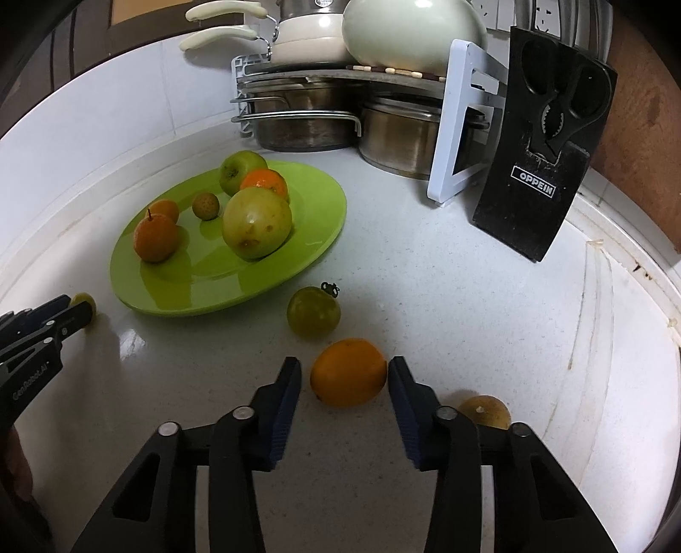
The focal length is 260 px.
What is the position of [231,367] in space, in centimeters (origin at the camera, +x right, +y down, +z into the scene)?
(-6.2, 4.1, 13.0)

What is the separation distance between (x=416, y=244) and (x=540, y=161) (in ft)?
0.441

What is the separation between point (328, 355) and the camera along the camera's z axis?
11.0 cm

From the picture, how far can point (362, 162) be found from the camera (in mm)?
317

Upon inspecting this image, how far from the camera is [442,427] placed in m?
0.069

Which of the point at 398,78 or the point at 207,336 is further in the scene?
the point at 398,78

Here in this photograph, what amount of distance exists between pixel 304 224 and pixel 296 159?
187 millimetres

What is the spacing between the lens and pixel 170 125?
1.006 ft

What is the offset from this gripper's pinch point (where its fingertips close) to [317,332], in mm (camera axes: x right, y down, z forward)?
(-15, -16, 4)

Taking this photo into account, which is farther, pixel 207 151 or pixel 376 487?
pixel 207 151

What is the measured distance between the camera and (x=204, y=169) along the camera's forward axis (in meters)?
0.315

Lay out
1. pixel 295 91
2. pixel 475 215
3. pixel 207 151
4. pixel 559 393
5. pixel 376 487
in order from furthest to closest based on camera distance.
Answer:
pixel 207 151, pixel 295 91, pixel 475 215, pixel 559 393, pixel 376 487

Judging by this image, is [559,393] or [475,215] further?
[475,215]

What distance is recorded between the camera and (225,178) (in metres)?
0.208

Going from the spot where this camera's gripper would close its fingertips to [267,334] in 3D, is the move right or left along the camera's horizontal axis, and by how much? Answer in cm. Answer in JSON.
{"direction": "left", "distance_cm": 4.6}

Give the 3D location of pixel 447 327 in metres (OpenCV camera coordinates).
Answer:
(0.063, 0.022, 0.151)

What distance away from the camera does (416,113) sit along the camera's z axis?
221 mm

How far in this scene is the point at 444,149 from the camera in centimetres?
18.3

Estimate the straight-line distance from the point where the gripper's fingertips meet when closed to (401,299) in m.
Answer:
0.059

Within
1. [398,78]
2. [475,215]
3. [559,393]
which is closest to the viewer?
[559,393]

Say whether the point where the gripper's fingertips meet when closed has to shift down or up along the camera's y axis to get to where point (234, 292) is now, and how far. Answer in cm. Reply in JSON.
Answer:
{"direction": "up", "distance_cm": 3.6}

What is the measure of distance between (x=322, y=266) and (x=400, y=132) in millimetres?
191

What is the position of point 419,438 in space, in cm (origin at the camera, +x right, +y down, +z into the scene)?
(2.2, 4.4, 6.7)

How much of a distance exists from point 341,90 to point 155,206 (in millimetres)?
271

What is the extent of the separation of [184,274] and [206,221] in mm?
68

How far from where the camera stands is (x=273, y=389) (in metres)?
0.090

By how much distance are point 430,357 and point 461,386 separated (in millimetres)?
25
